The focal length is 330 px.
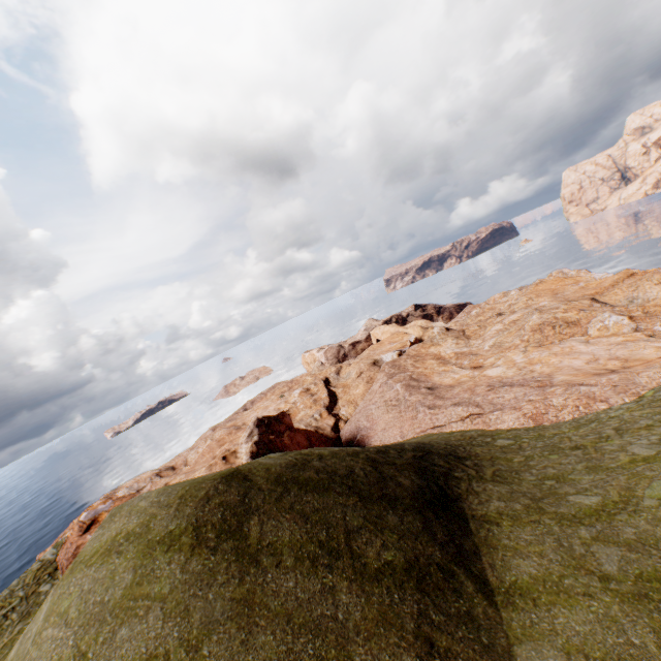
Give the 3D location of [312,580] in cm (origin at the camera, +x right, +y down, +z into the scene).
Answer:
(-48, 671, 886)

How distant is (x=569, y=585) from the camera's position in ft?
28.6

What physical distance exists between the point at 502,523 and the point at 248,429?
2198cm

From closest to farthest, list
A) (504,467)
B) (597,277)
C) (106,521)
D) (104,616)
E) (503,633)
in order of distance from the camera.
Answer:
(503,633) → (104,616) → (106,521) → (504,467) → (597,277)

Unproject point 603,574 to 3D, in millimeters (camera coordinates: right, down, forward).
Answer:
(7342, 6565, 8883)

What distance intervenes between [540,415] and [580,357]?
9.37m

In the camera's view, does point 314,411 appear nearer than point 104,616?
No

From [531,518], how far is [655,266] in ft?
290

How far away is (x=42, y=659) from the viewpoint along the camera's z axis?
333 inches

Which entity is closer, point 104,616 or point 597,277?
point 104,616

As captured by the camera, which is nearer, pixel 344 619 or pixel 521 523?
pixel 344 619

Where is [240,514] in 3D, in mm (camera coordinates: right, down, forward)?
(-2944, 6005, 10766)

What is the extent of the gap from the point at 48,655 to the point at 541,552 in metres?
13.7

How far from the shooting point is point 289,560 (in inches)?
370

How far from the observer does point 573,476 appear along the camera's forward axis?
14031mm

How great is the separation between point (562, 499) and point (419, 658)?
8.65 metres

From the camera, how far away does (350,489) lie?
40.9 feet

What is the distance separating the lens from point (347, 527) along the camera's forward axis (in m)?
10.6

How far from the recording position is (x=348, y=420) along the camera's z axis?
145 ft

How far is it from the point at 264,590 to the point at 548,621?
7.01 metres

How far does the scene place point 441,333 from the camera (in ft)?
170

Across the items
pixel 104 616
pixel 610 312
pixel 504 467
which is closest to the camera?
pixel 104 616

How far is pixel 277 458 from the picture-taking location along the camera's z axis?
15.2 metres
